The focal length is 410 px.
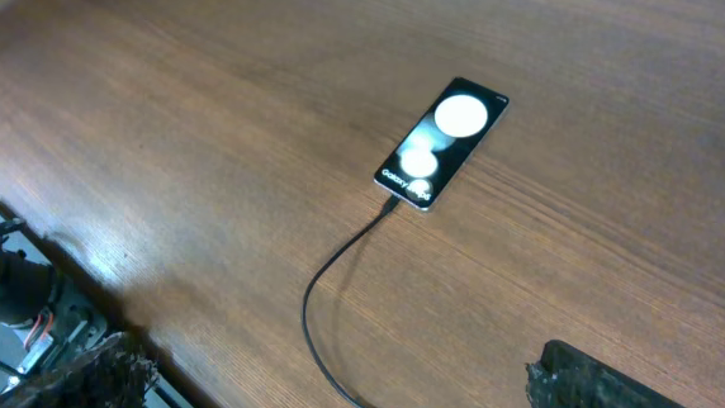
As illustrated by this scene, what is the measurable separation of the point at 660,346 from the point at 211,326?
1.306 ft

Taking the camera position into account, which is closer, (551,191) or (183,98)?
(551,191)

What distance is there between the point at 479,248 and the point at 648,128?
0.220 metres

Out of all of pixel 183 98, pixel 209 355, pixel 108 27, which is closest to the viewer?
pixel 209 355

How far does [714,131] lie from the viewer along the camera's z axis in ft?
1.383

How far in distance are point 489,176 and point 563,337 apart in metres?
0.166

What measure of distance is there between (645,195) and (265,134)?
1.336 ft

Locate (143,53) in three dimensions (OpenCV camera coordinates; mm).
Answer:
(-328, -225, 600)

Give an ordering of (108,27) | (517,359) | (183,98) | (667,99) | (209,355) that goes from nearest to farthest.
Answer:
(517,359), (209,355), (667,99), (183,98), (108,27)

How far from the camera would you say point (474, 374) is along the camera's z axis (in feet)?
1.155

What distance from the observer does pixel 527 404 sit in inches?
13.28

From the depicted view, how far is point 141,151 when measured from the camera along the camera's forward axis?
51.5 cm

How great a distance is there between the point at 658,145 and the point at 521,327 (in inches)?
9.34

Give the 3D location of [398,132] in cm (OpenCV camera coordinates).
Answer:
(4.0, -8.2, 47.3)

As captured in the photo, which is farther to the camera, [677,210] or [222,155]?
[222,155]

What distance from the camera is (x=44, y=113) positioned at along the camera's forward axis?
573 millimetres

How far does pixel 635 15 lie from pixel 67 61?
0.794 metres

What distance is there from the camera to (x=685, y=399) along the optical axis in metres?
0.326

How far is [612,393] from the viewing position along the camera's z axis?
7.1cm

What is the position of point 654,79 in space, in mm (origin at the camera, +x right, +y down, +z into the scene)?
(316, -135, 458)

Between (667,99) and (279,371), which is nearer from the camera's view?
(279,371)

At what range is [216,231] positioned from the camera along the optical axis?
0.448 meters

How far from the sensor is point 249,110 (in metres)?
0.519
